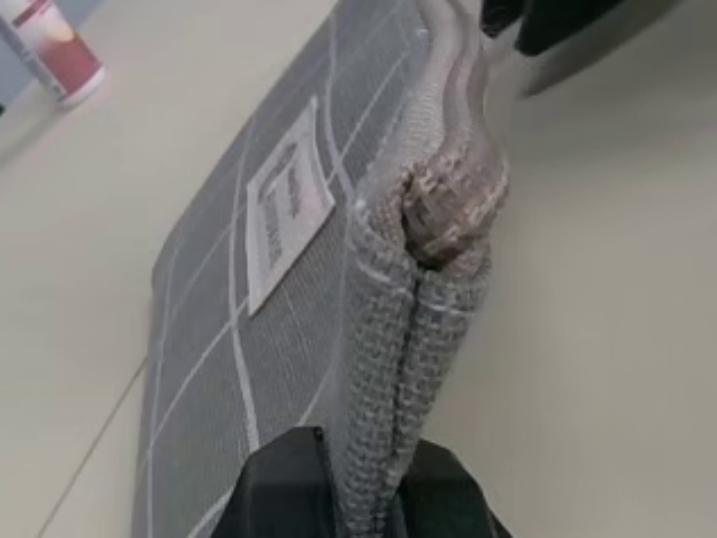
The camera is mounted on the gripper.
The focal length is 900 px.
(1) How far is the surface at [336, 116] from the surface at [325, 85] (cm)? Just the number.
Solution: 1.5
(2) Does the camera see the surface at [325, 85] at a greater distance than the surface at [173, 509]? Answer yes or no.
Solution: Yes
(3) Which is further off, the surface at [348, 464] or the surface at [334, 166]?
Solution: surface at [334, 166]
